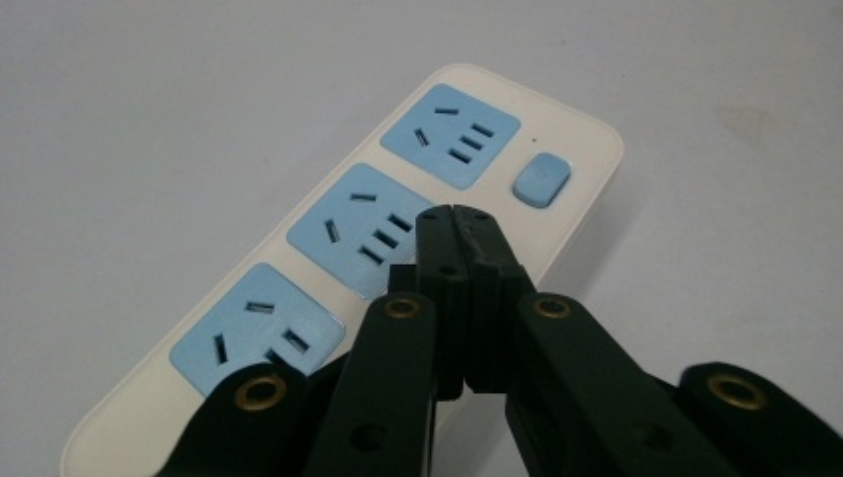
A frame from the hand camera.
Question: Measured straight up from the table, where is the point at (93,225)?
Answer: 0 centimetres

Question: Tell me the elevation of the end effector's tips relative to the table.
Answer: 3 centimetres

